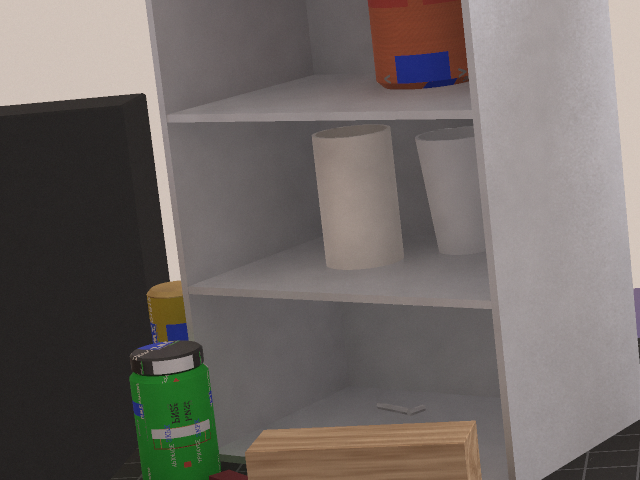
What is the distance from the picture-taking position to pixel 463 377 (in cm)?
190.3

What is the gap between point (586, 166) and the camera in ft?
5.618

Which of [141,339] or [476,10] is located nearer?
[476,10]

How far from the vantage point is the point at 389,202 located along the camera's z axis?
70.12 inches

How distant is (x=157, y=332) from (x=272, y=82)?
0.798 ft

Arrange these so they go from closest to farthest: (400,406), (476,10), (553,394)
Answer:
(476,10)
(553,394)
(400,406)

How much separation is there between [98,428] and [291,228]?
5.626 ft

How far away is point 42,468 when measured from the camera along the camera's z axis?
358.6 cm

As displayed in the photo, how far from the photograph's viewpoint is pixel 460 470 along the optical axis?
5.138 feet

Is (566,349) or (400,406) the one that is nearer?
(566,349)

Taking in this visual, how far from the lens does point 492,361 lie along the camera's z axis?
1881 millimetres

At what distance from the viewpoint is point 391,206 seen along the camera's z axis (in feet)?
5.851

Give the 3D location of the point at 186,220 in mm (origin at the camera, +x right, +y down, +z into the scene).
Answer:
(-112, -16, 1787)

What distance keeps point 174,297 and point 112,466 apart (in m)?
1.741

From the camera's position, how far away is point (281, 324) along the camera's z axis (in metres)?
1.896

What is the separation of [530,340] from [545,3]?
26.2 centimetres

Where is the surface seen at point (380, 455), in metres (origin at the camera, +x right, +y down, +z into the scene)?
(0.045, 0.160, 1.578)

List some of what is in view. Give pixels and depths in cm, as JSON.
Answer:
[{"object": "mug", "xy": [358, 196], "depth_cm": 176.8}, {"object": "jar", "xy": [174, 412], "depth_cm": 172.3}]
